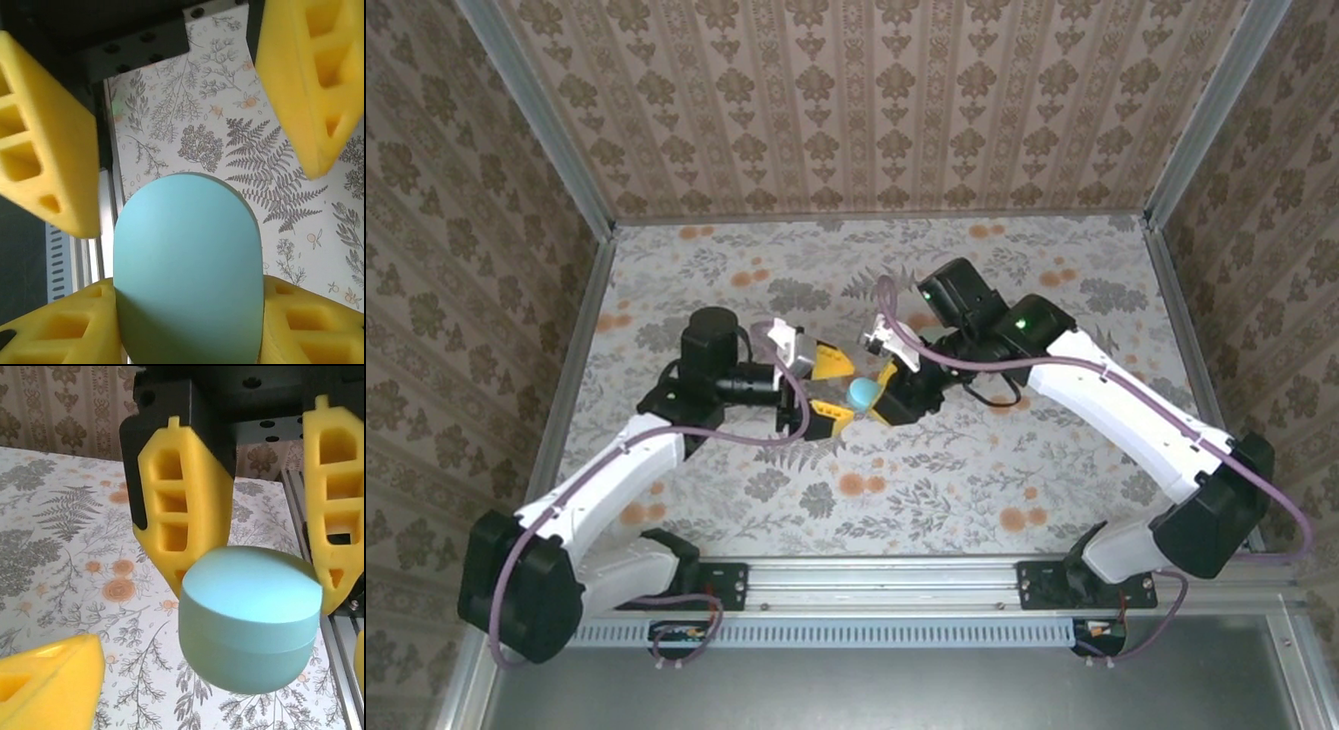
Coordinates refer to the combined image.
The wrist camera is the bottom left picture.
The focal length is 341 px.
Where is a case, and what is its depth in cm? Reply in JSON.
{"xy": [250, 620], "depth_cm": 7.8}
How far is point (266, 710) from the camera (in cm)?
32.8
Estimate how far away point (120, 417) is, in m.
0.710
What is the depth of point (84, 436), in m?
0.736
